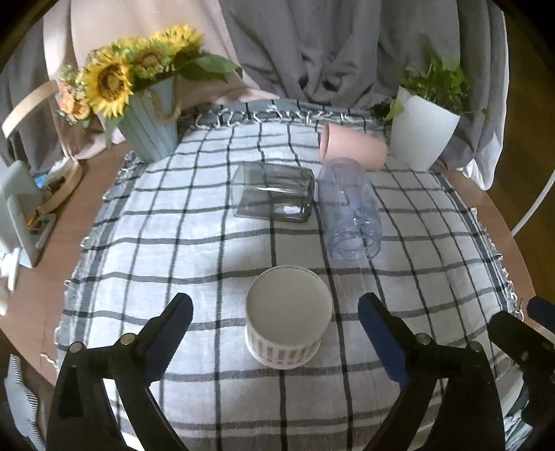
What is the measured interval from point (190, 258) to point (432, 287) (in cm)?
30.1

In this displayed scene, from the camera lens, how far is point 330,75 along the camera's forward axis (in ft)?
1.225

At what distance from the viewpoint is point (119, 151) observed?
42.3 cm

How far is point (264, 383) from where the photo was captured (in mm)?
159

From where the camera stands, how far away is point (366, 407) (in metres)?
0.138

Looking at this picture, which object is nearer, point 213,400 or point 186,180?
point 213,400

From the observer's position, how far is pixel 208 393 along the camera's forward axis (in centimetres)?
15.1

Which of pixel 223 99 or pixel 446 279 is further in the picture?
pixel 223 99

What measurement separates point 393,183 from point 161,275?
38.3 centimetres

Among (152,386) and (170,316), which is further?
(152,386)

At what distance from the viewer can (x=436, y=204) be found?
29.8 cm

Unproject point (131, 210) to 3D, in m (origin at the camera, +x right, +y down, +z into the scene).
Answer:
(-0.228, -0.040, 0.282)

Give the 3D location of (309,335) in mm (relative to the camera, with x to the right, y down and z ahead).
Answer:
(19, 55, 107)

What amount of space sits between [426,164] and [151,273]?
51.9cm

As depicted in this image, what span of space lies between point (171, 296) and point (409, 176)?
434 millimetres

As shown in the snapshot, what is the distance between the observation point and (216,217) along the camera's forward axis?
0.273 metres

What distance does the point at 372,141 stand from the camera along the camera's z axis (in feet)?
0.988

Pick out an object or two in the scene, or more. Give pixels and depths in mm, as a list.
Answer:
- paper cup (288, 321): 111 mm
- checked cloth (194, 243): 249 mm
